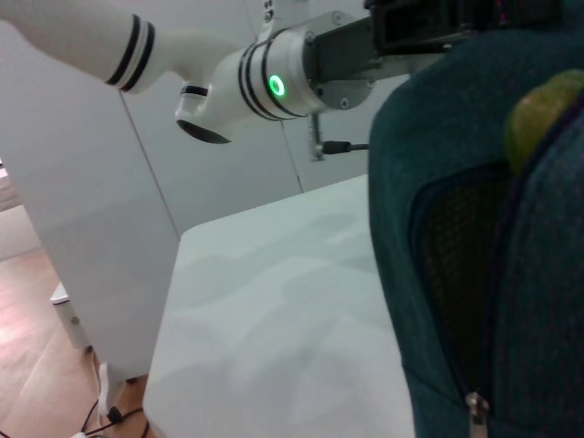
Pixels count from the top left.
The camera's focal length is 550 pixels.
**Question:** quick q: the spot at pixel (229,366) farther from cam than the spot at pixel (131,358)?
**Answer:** no

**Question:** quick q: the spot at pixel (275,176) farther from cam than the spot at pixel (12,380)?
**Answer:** no

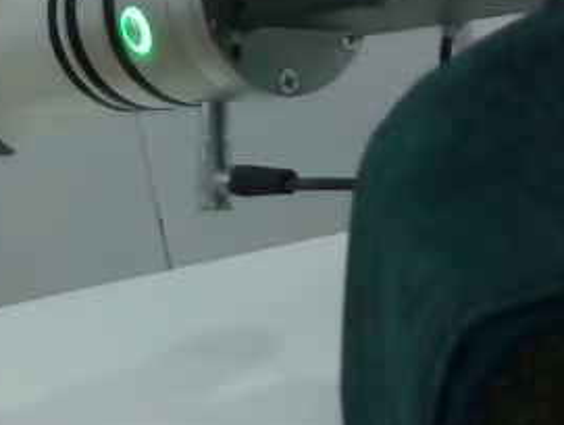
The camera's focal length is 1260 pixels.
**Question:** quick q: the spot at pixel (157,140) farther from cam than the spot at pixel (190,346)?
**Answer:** yes

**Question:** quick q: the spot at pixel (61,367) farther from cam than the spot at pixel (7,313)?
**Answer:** no

